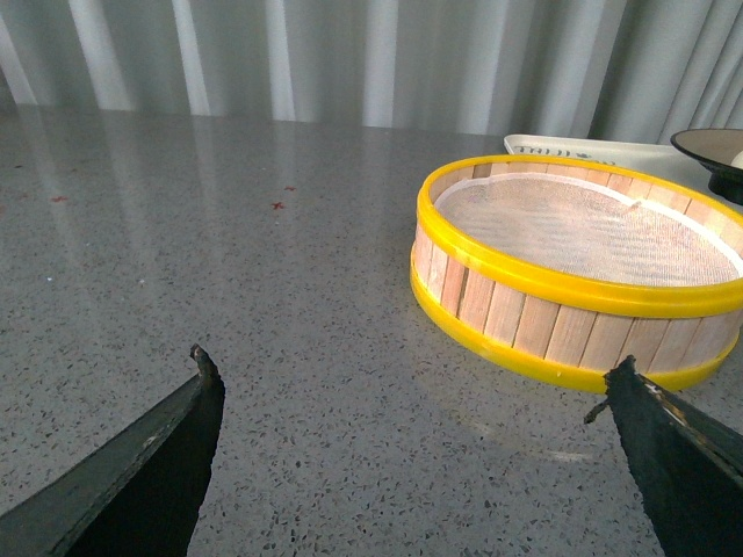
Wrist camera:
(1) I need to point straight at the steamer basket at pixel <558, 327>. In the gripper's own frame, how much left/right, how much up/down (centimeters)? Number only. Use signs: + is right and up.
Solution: [8.9, -6.9]
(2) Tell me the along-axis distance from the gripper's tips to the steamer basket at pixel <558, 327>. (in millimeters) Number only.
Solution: 119
